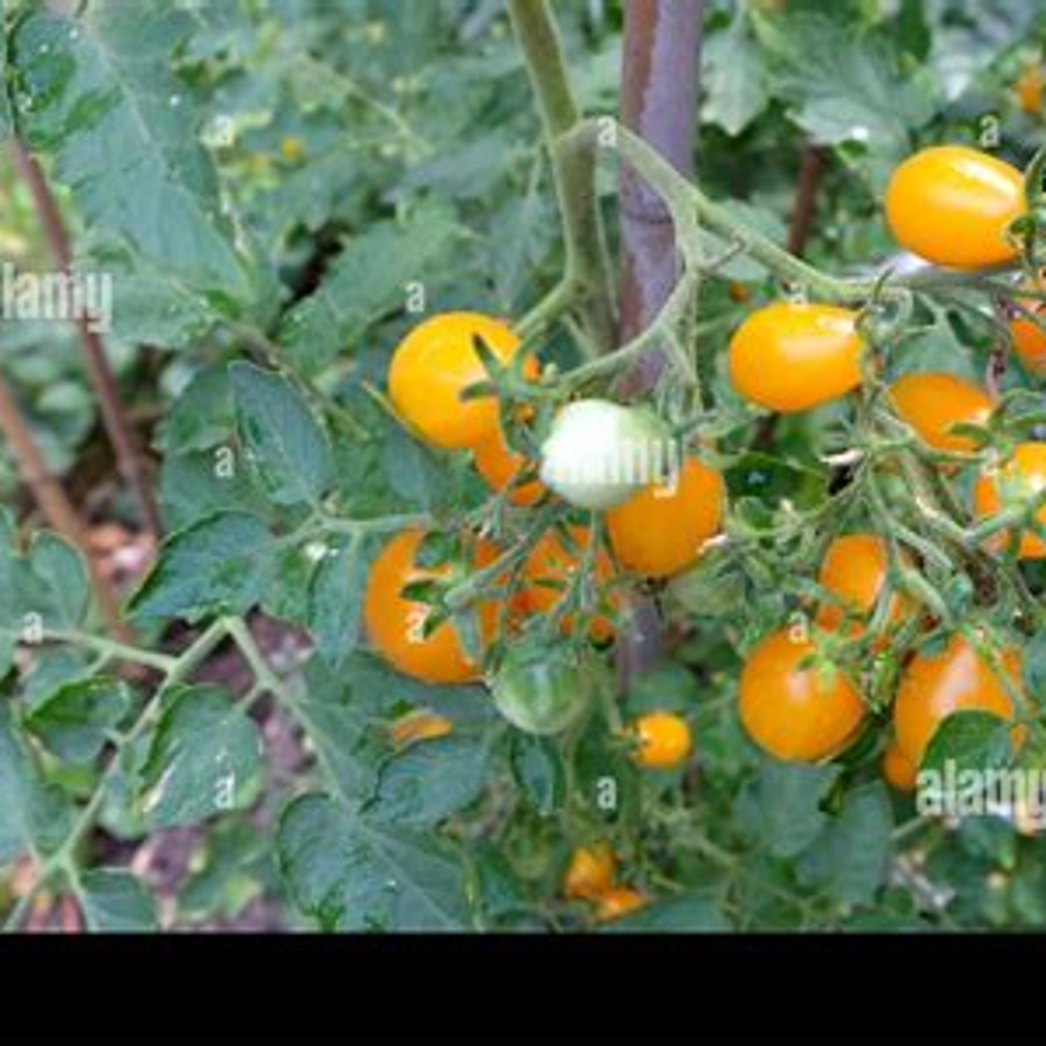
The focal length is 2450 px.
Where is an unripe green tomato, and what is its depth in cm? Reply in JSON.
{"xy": [603, 453], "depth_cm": 45.9}
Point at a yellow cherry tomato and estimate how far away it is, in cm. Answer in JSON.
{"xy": [795, 355], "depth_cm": 48.6}
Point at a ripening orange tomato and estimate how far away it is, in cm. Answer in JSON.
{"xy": [411, 613], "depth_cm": 53.5}
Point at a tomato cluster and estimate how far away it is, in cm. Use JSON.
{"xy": [690, 516], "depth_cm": 50.1}
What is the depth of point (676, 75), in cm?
56.7
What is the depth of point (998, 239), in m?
0.484
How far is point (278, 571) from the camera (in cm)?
55.0
